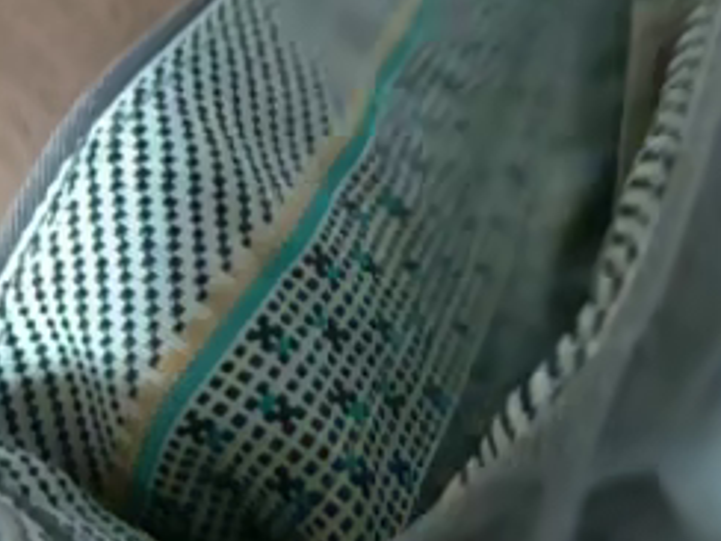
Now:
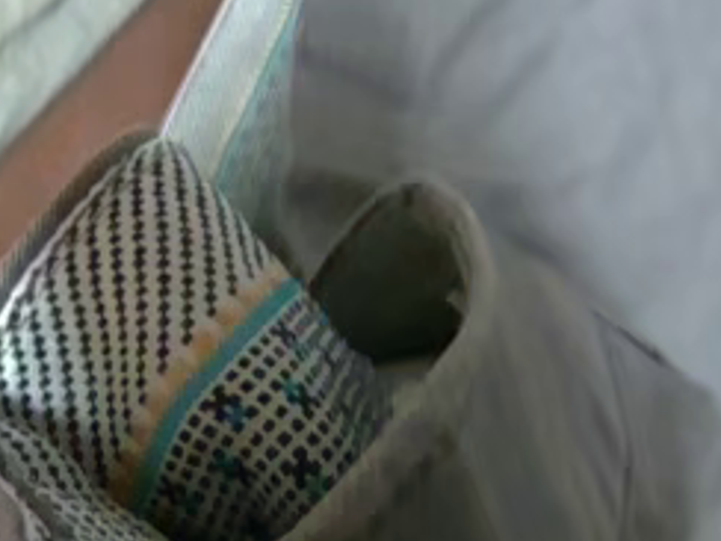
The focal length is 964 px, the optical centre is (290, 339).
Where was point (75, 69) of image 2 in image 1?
out of view
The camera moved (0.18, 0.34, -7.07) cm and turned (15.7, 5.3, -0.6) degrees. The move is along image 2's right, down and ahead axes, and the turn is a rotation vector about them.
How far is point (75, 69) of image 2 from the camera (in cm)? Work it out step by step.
Match in image 1: out of view, so can't triangulate
Depth by eye: about 29.5 cm
